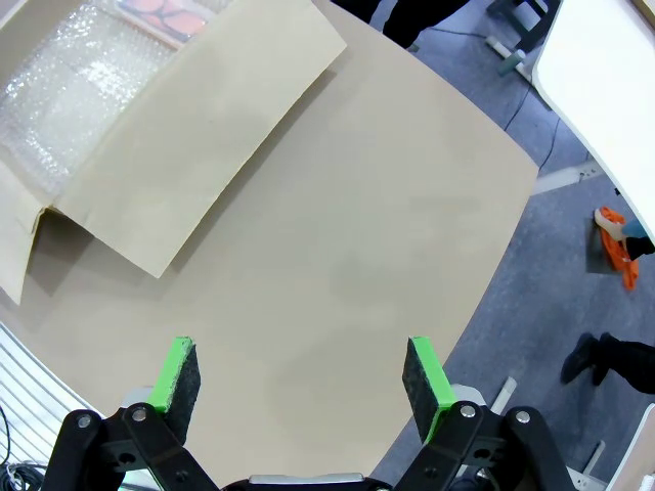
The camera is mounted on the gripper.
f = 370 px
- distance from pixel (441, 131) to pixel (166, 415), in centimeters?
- 46.1 centimeters
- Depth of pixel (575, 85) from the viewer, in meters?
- 0.545 meters
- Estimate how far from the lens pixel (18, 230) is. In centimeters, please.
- 26.3 centimeters
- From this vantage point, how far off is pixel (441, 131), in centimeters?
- 45.4 centimeters
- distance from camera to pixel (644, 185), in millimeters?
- 574 millimeters
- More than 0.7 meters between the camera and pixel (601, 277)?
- yep
